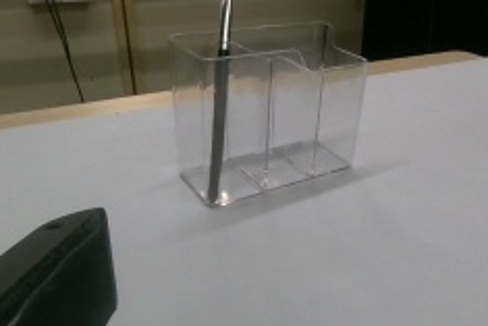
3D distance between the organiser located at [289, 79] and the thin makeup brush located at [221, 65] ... 5.0 centimeters
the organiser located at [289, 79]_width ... 13.3 centimeters
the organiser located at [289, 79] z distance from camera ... 28.2 centimeters
